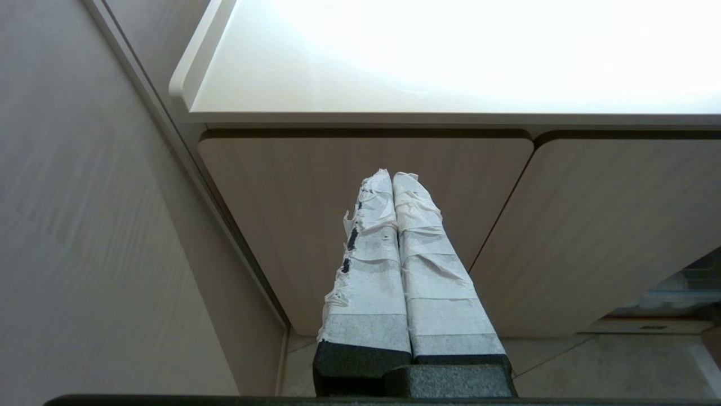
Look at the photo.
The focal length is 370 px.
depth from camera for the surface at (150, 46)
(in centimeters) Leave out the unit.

42.9

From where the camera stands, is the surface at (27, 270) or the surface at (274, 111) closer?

surface at (27, 270)

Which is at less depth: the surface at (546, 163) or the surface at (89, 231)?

surface at (89, 231)

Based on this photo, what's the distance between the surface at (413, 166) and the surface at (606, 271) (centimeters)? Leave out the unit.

52.3

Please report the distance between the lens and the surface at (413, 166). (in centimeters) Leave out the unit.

47.1

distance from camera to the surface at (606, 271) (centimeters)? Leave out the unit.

72.2

